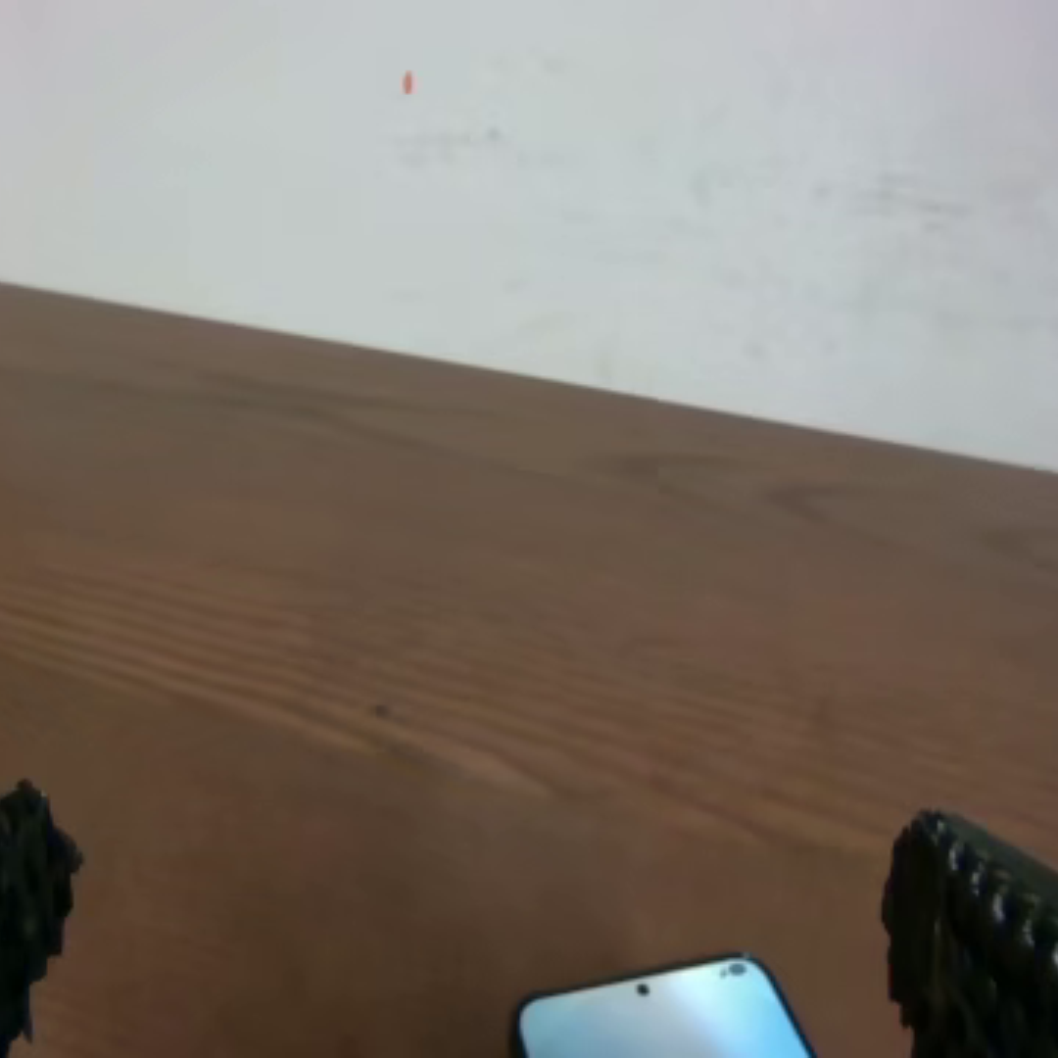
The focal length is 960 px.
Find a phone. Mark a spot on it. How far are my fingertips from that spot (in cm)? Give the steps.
Where the fingertips would meet: at (468, 867), depth ~ 9.5 cm
Phone: at (700, 1009), depth ~ 24.9 cm
Ahead = object depth - fingertip depth = 24.9 - 9.5 = 15.4 cm
Right of the fingertips ~ 5.9 cm
Down from the fingertips ~ 9.2 cm
Total distance = sqrt(ahead**2 + right**2 + down**2) = sqrt(15.4**2 + 5.9**2 + 9.2**2) = 18.9 cm
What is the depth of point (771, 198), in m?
0.539
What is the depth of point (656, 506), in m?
0.493
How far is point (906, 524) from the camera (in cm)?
50.5
